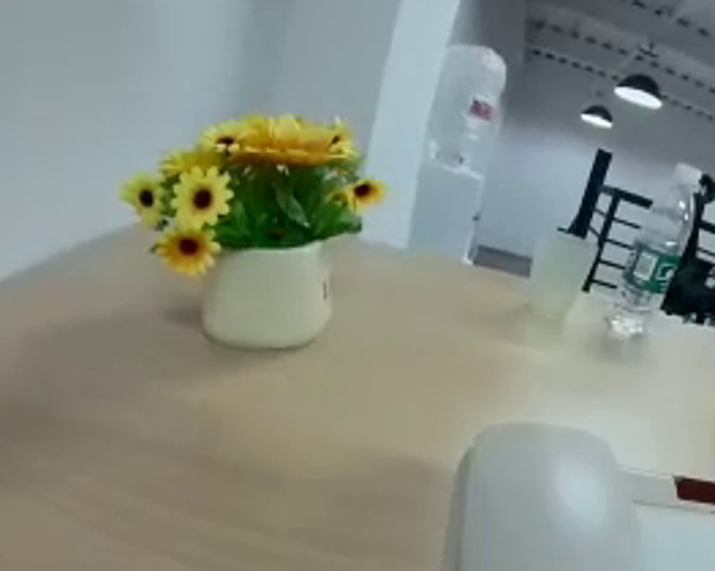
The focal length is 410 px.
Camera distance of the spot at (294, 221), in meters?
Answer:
It's roughly 0.363 meters from the lens.
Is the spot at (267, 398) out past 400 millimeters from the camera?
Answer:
no
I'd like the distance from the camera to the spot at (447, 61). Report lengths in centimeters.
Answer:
I'd say 162.6 centimeters.
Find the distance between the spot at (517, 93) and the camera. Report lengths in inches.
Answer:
That's 203.1 inches.
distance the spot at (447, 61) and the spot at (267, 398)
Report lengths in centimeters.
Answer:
I get 167.5 centimeters.
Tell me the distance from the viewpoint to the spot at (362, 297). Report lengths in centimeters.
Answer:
Looks like 48.2 centimeters.
